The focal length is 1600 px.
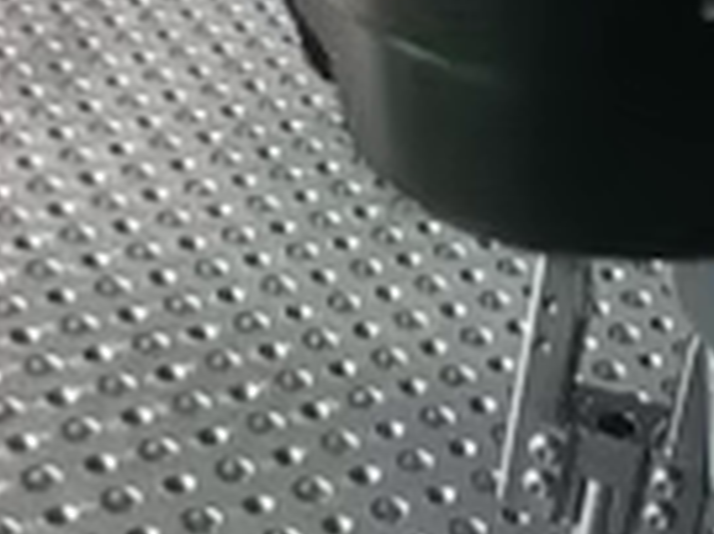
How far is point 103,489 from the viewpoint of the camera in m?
0.404

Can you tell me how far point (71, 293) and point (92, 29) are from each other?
0.540ft

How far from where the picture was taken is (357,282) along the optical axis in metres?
0.486

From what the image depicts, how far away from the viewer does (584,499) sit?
0.244 meters

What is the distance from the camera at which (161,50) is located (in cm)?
60.0

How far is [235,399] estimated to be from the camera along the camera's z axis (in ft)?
1.439

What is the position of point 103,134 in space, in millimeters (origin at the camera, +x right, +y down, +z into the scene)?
(-79, -42, 546)

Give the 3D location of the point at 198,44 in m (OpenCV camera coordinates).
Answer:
(-0.055, -0.079, 0.607)

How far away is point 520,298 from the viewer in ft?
1.592

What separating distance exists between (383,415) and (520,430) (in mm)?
193

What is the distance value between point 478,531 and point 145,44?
0.883 feet

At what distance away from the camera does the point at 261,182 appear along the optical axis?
530 mm

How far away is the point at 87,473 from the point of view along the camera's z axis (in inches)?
16.10

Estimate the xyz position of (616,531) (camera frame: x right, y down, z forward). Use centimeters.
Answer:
(4.0, 4.1, 24.6)

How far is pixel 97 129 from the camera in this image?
1.807 feet
